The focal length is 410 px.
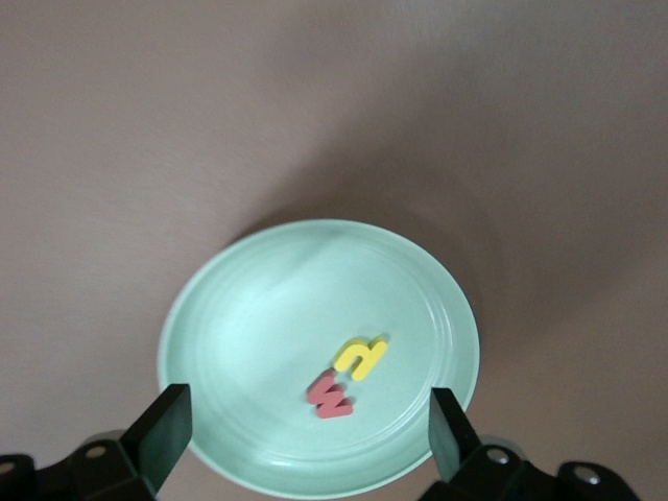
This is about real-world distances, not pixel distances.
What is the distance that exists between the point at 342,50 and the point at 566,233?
184 millimetres

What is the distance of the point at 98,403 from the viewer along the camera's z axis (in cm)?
27.4

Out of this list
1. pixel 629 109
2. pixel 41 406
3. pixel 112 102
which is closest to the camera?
pixel 112 102

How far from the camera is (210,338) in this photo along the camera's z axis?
0.26m

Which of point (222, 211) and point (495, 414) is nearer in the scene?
point (222, 211)

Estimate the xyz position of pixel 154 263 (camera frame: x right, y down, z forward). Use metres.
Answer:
(-0.113, 0.005, 0.250)

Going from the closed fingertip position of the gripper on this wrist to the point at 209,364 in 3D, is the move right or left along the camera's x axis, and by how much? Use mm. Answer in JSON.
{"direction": "left", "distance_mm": 73}

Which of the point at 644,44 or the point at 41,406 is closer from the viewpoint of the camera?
the point at 644,44

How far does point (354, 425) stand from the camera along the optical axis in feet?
0.95

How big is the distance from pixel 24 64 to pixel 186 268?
0.14 metres

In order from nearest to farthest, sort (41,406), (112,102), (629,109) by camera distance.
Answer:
(112,102)
(629,109)
(41,406)

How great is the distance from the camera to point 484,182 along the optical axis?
0.25 m

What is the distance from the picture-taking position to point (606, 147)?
25.2cm

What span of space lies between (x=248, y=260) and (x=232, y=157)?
61mm

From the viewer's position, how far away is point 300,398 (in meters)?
0.28

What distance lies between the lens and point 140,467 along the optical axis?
4.41 inches

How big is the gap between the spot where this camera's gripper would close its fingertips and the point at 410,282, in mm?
118

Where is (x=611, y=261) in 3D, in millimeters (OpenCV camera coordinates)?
(188, 4, 276)

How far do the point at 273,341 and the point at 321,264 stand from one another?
0.204 feet

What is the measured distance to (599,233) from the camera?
10.58 inches

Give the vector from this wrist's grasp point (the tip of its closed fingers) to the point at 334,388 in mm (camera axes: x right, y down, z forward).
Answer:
(9, 29, 111)

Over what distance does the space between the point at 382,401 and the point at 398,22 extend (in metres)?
0.24

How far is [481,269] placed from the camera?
0.27 meters

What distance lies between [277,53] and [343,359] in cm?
18.9

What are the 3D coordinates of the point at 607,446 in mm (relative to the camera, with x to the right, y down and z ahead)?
(218, 154, 324)

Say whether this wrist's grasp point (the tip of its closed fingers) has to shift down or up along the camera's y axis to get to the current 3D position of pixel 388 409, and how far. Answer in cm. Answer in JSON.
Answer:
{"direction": "down", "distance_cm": 4.8}
